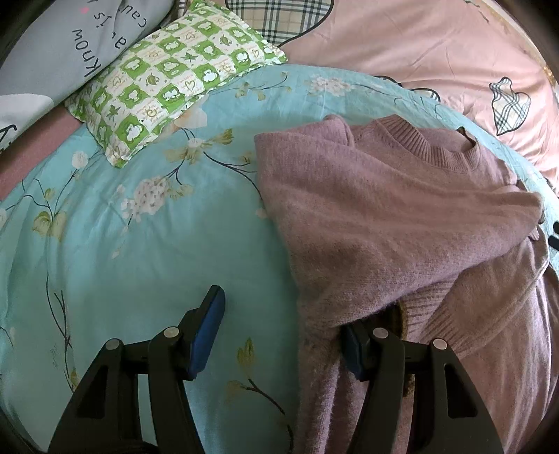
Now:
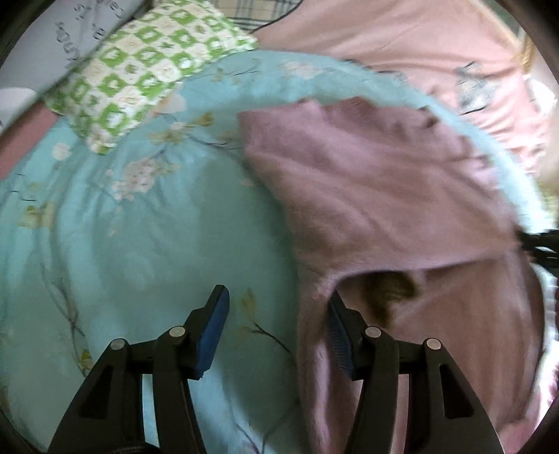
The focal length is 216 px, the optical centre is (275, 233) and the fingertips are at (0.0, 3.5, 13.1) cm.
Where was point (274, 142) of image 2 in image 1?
[289, 170]
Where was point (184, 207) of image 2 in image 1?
[191, 237]
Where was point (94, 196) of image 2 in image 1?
[103, 212]
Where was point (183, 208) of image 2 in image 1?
[189, 238]
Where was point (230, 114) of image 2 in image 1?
[251, 133]
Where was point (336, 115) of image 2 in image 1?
[368, 137]
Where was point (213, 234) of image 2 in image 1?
[217, 272]
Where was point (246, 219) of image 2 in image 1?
[256, 257]
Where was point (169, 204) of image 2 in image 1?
[175, 231]
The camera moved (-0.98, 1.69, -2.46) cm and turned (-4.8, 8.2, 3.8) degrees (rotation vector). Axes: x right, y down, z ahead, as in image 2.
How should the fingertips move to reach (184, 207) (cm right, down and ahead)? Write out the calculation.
In image 1: (191, 237)
Lens distortion: small
With the camera's turn undone = (191, 237) rotated by (4.8, -8.2, -3.8) degrees = (153, 226)
Parallax in x = 153 - 184 = -31 px
Pixels from centre = 153 - 275 = -122 px
Depth = (focal length * move right - pixels from centre * move ahead) / parallax = (216 * (-0.98) - (-122) * (-2.46)) / (-31) = (-211.68 - 300.12) / (-31) = -511.8 / (-31) = 16.5 cm
Right of the camera: about -7.4 cm
Down from the camera: about -2.1 cm
From the fingertips = (right, down, depth) - fingertips = (-7.4, -2.1, 16.5) - (0.0, 3.5, 13.1) = (-7.4, -5.6, 3.4) cm
Between the fingers? no
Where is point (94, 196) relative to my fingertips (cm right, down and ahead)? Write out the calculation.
In image 1: (103, 212)
Lens distortion: too large to triangulate
Depth by eye: about 16.5 cm
Right of the camera: about -19.1 cm
Down from the camera: about -3.9 cm
From the fingertips = (right, down, depth) - fingertips = (-19.1, -3.9, 16.5) - (0.0, 3.5, 13.1) = (-19.1, -7.4, 3.4) cm
Between the fingers? no
